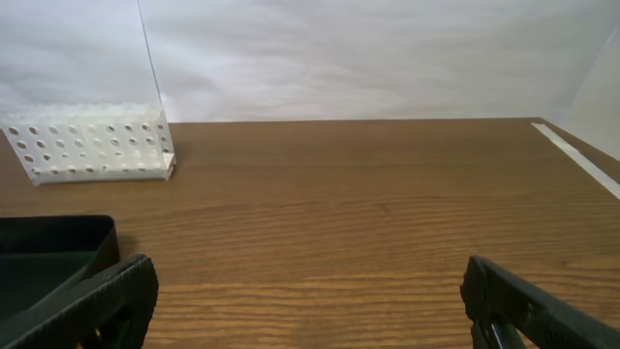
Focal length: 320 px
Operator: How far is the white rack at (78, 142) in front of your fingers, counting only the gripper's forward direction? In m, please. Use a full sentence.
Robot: The gripper's remaining advance to be level with the white rack is 0.276 m.
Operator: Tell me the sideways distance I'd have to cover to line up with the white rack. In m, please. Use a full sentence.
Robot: Lining my fingers up with the white rack takes a sideways move of 0.317 m left.
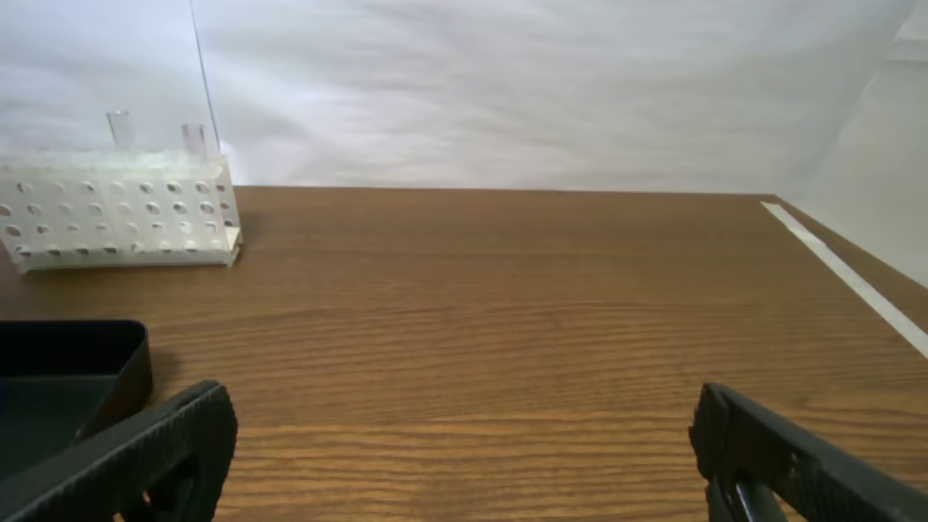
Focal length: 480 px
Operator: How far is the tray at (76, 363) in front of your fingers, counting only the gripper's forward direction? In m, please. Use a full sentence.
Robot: The gripper's remaining advance to be level with the tray is 0.138 m.
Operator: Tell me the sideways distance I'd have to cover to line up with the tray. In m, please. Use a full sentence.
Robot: Lining my fingers up with the tray takes a sideways move of 0.266 m left.
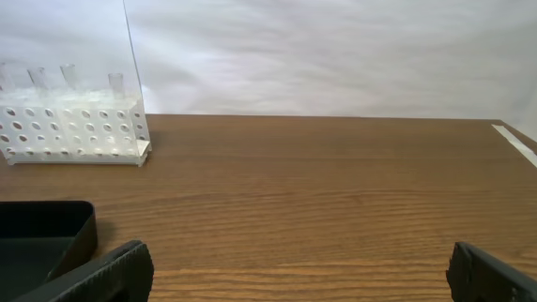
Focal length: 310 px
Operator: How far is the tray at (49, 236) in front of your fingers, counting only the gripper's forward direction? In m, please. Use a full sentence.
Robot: The gripper's remaining advance to be level with the tray is 0.136 m.
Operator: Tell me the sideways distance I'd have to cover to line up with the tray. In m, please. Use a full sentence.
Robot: Lining my fingers up with the tray takes a sideways move of 0.268 m left.
